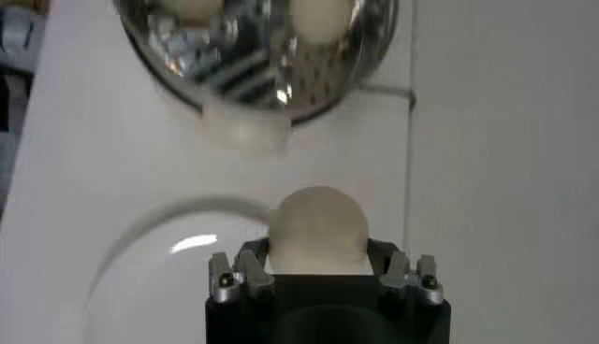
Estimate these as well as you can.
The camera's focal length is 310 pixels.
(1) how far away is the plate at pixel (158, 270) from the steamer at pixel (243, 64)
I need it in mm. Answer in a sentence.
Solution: The 3D distance between the steamer at pixel (243, 64) and the plate at pixel (158, 270) comes to 302 millimetres.
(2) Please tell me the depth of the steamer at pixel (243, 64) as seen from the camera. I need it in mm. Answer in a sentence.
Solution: In camera coordinates, the steamer at pixel (243, 64) has a depth of 347 millimetres.
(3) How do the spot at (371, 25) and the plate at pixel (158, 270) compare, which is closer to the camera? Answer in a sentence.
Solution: For the spot at (371, 25) versus the plate at pixel (158, 270), closer to the camera is the spot at (371, 25).
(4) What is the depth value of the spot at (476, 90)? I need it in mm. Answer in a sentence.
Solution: The z-distance from the camera to the spot at (476, 90) is 452 millimetres.
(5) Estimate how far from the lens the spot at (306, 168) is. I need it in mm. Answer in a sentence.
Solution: Along the camera's viewing axis, the spot at (306, 168) is 512 millimetres out.
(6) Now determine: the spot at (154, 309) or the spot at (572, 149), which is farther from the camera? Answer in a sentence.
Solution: Between the spot at (572, 149) and the spot at (154, 309), the one that lies farther from the camera is the spot at (154, 309).
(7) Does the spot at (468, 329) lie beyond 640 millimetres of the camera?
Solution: No
